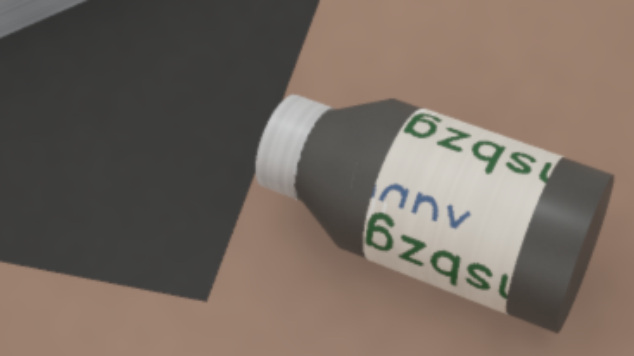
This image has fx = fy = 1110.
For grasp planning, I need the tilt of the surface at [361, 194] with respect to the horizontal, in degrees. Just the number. 48
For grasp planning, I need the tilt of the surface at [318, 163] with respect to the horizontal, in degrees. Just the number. 48
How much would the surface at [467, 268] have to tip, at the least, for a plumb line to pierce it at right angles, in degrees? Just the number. 73
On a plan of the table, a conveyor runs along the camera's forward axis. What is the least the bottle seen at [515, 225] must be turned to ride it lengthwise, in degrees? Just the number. 58
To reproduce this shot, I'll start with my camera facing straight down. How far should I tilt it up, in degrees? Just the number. 37
